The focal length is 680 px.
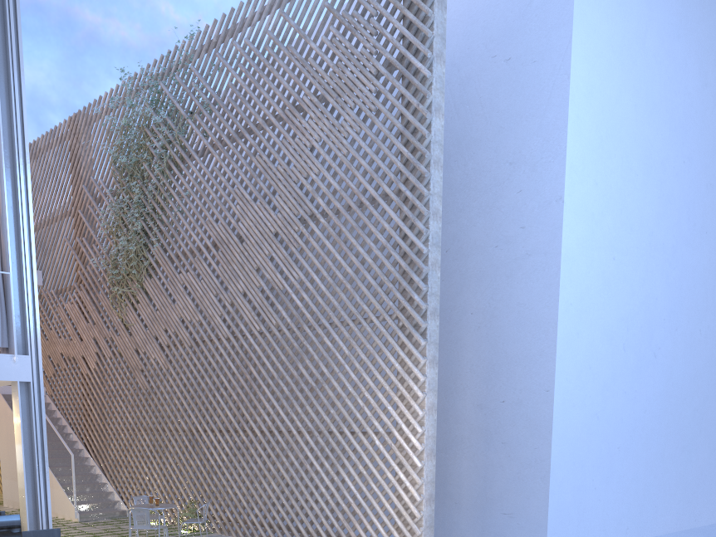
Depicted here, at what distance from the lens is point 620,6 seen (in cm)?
580

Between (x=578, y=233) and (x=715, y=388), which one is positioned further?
(x=715, y=388)

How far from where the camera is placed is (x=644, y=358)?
5.74m

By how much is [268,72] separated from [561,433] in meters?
3.47

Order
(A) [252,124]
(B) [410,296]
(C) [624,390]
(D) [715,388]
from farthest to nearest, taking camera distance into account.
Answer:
(D) [715,388]
(A) [252,124]
(C) [624,390]
(B) [410,296]

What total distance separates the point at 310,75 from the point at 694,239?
350 centimetres

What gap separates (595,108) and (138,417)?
473 centimetres

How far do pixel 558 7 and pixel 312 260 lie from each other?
226 centimetres

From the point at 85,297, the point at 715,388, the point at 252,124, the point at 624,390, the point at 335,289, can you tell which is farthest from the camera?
the point at 85,297

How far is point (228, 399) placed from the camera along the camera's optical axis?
18.9ft

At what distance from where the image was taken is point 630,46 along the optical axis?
19.2 feet

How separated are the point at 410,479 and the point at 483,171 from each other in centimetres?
243

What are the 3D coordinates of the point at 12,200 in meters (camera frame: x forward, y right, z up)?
(4.70, -2.17, 0.40)

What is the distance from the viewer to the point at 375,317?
15.8 ft

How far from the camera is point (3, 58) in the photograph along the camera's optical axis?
16.0 ft

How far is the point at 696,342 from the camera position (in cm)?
639

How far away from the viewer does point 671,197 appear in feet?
20.3

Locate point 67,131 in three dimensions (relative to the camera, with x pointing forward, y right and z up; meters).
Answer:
(8.28, -3.11, 1.36)

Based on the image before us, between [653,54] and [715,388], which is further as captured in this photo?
[715,388]

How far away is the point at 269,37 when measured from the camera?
6032 mm

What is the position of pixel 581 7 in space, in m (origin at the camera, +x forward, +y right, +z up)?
(5.44, 1.45, 1.58)

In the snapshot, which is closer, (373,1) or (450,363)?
(373,1)

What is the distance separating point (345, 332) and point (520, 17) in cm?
247
